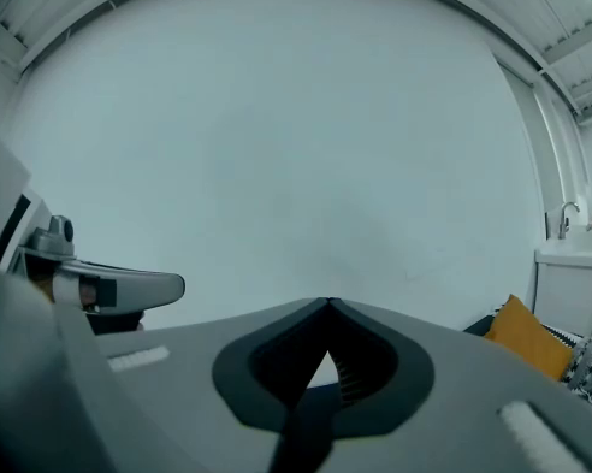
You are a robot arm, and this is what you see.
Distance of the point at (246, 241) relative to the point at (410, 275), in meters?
Around 0.494 m
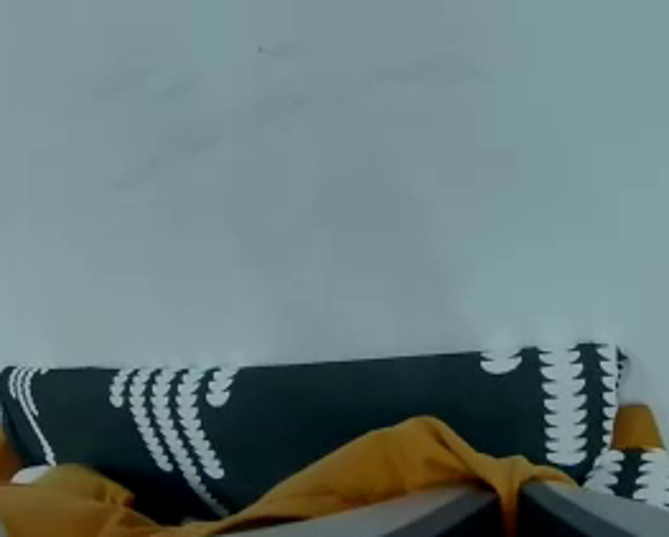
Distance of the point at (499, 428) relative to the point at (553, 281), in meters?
Around 0.181 m
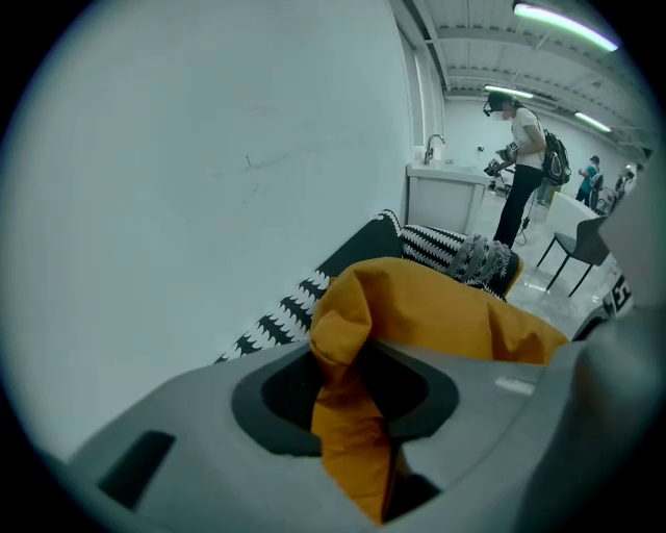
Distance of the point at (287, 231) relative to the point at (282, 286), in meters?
Around 0.132 m
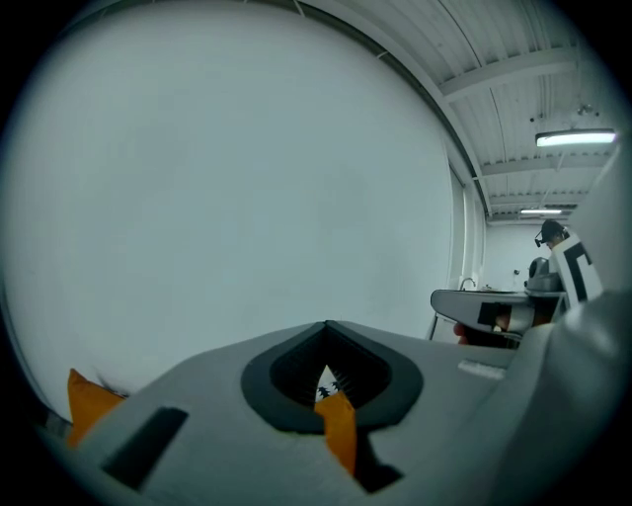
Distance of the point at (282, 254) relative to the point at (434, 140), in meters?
Around 1.568 m
